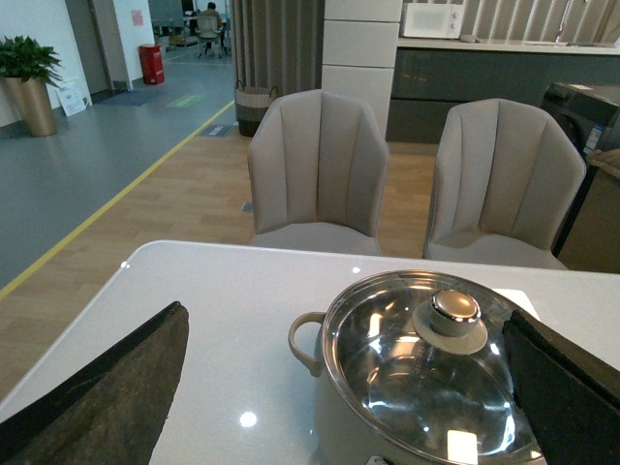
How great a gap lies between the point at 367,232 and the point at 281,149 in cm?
42.4

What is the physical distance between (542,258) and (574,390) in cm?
145.4

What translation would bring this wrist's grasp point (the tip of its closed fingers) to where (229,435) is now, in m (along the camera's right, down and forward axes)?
(-0.102, 0.208, 0.345)

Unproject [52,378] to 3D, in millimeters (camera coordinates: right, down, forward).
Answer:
(-339, 185, 505)

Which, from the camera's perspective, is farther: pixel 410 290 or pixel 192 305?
pixel 192 305

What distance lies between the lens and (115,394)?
0.226 ft

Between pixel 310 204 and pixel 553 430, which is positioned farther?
pixel 310 204

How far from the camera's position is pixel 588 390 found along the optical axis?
0.073 m

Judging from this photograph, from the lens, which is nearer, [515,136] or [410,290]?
[410,290]

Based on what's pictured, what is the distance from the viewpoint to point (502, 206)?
1.390m

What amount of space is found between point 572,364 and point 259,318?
56.8 cm

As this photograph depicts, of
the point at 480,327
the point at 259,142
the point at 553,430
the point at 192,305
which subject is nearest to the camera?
the point at 553,430

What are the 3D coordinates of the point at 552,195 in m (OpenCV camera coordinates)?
(0.821, -0.145, 1.294)

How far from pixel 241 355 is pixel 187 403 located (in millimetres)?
99

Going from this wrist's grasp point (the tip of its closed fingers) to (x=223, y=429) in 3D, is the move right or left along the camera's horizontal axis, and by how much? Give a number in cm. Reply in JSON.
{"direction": "left", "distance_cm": 11.0}

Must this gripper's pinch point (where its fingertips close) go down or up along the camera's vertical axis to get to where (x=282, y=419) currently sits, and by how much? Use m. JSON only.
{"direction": "down", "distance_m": 0.198}

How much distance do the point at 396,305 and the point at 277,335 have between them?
21.6cm

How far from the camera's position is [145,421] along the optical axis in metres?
0.080

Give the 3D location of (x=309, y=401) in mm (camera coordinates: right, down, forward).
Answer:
(0, 206, 487)

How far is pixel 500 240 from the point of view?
1.403 metres

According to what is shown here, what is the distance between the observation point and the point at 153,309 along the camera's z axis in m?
0.631

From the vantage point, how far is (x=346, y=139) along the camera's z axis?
1.329m

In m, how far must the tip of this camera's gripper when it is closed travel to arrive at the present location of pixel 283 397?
0.432

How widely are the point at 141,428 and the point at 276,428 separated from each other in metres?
0.420

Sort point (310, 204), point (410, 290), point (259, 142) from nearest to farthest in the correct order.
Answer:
1. point (410, 290)
2. point (259, 142)
3. point (310, 204)

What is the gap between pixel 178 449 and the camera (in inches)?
16.97

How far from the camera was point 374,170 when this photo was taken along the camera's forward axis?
1289 mm
